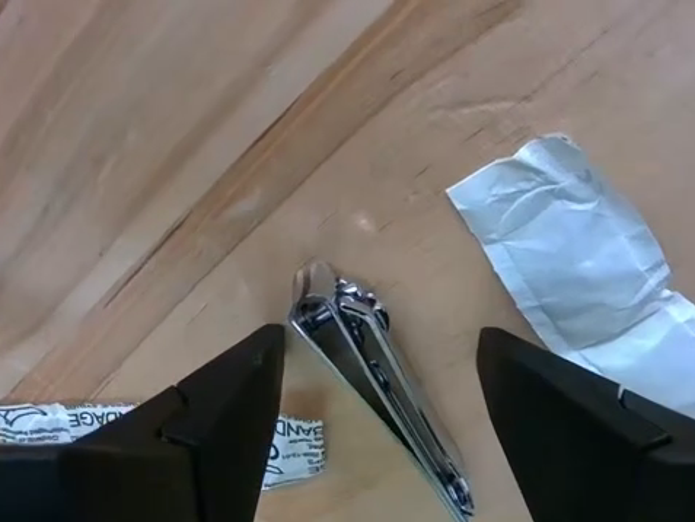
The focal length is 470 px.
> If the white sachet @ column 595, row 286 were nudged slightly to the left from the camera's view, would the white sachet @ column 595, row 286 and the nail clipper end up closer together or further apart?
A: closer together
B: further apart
A
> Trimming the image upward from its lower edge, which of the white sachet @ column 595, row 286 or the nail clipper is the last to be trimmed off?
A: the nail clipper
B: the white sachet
B
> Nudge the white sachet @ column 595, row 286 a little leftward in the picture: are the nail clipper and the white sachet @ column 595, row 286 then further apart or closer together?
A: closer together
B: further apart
A
